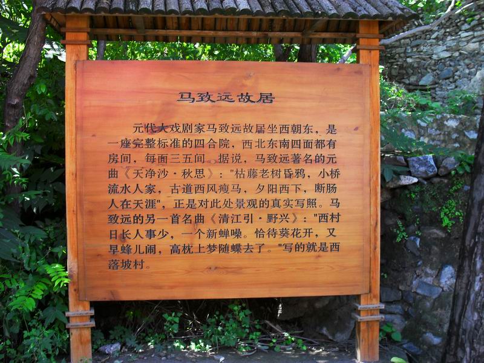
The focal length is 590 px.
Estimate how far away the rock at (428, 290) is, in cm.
425.2
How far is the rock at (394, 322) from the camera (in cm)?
485.0
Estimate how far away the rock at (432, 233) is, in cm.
440.6
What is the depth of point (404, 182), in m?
4.524
